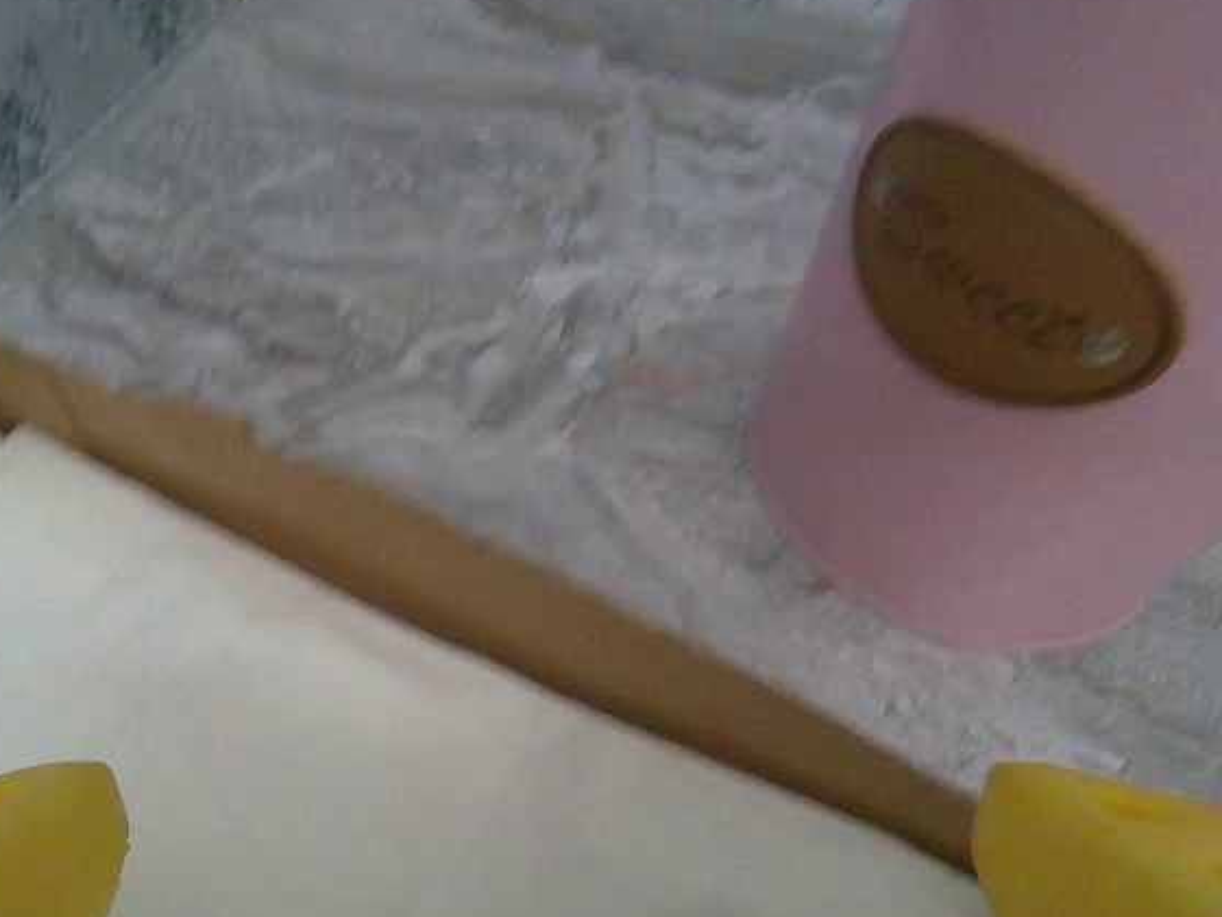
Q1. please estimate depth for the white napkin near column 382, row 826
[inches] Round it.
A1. The white napkin near column 382, row 826 sits about 5 inches away.

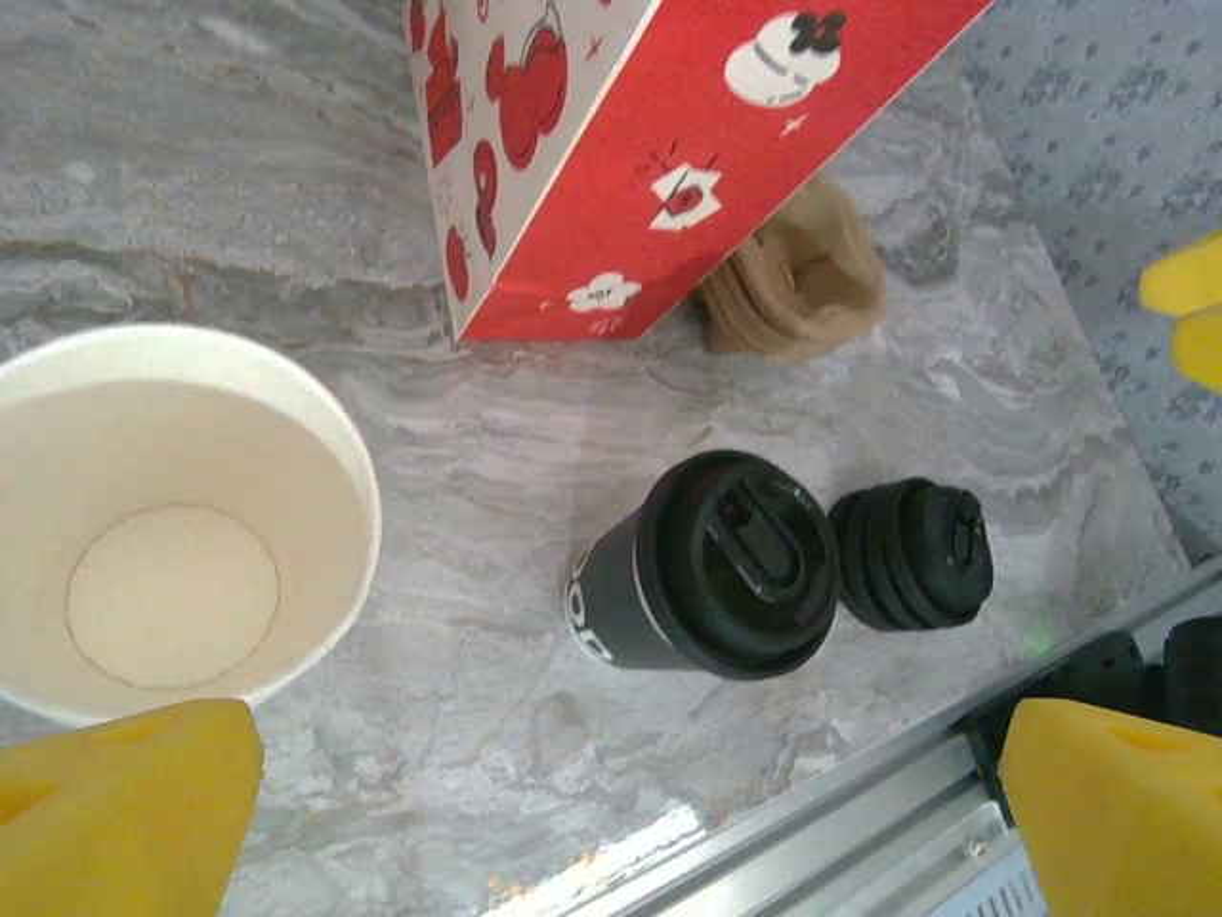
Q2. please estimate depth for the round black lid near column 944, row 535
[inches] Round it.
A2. The round black lid near column 944, row 535 sits about 16 inches away.

